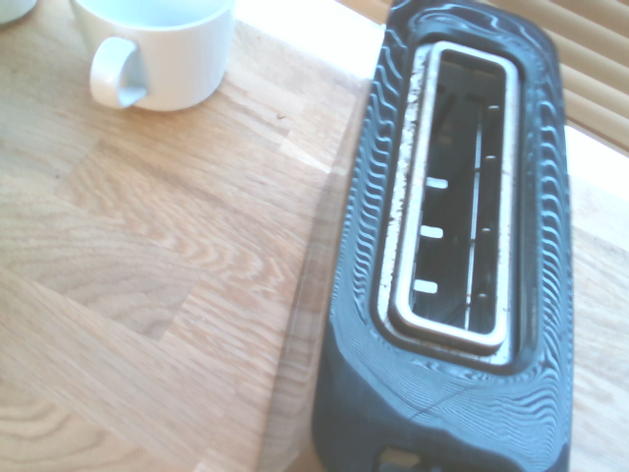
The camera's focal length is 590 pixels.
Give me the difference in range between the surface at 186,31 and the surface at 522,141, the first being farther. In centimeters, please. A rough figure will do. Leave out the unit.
9

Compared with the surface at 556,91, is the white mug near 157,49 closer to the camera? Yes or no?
no

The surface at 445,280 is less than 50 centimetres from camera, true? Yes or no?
yes

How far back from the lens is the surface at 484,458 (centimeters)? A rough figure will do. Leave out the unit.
17

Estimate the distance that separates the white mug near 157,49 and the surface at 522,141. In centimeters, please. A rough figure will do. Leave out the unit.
20

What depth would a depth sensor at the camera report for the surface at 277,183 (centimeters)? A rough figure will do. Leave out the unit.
37

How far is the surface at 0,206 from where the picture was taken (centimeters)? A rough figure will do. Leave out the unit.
33

